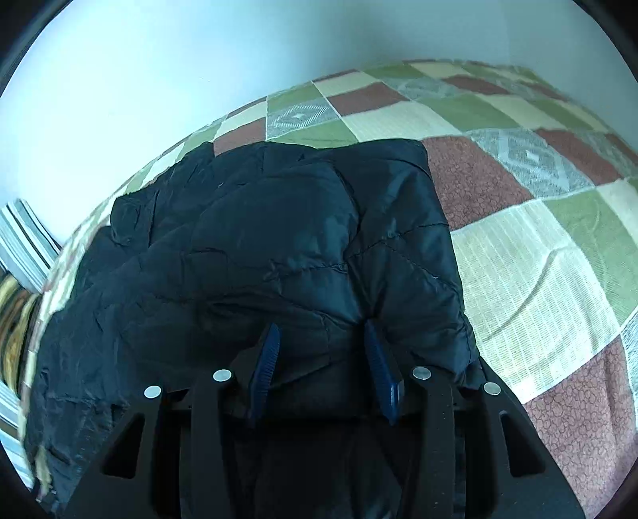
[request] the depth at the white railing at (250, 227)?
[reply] No white railing in view, so I can't say.
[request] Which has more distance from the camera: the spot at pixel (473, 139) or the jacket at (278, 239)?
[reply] the spot at pixel (473, 139)
